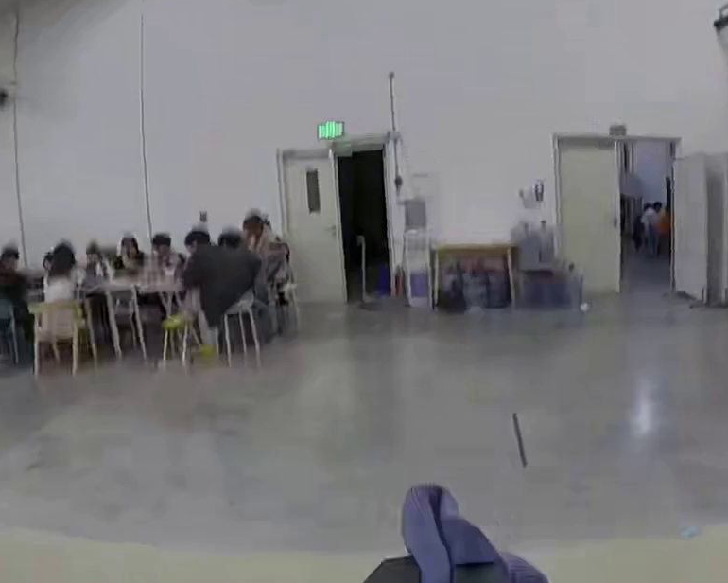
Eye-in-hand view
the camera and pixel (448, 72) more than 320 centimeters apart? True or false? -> true
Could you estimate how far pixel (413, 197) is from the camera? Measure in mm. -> I'd say 6820 millimeters.
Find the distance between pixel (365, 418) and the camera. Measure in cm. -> About 317.0 centimeters.
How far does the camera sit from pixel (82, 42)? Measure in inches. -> Looks like 279.2 inches.
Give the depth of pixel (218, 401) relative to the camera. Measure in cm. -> I'd estimate 371.6 centimeters.
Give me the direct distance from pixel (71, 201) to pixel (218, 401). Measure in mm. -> approx 5520 millimeters
